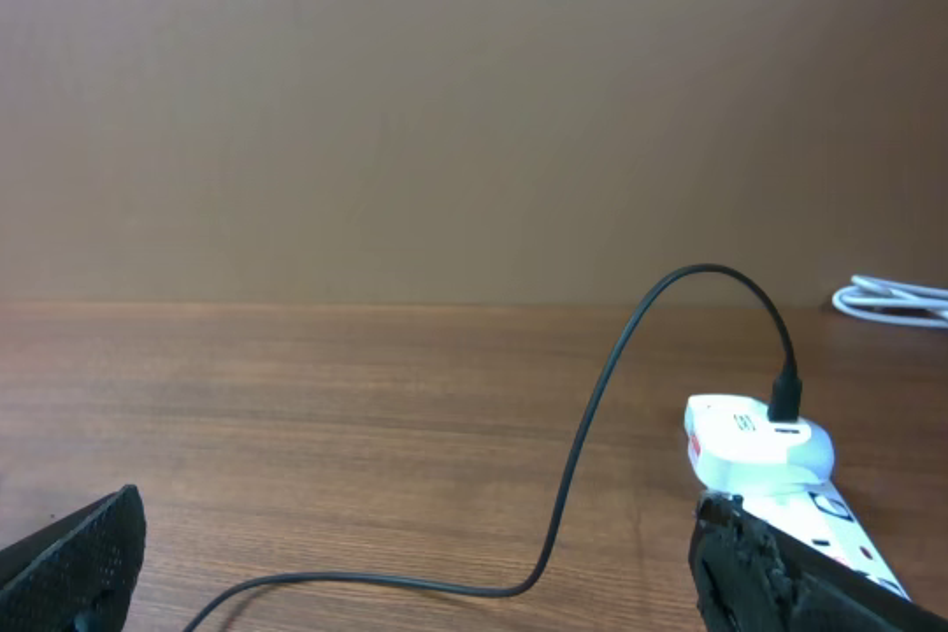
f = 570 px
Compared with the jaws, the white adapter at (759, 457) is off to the right.
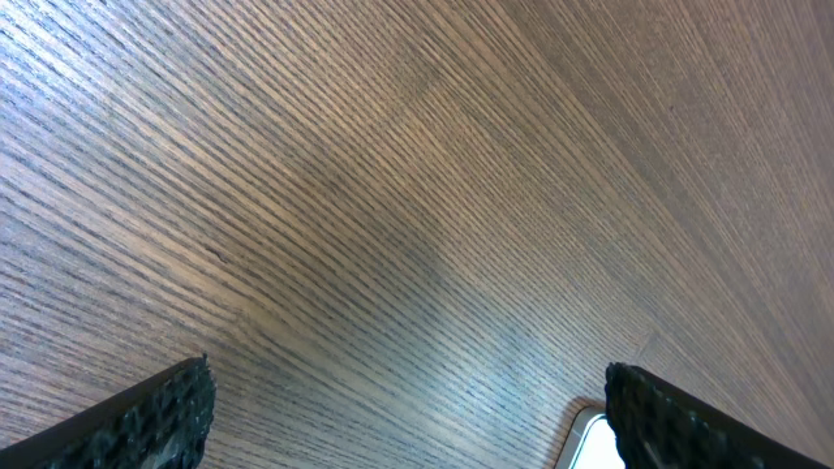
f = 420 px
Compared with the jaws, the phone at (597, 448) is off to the right.
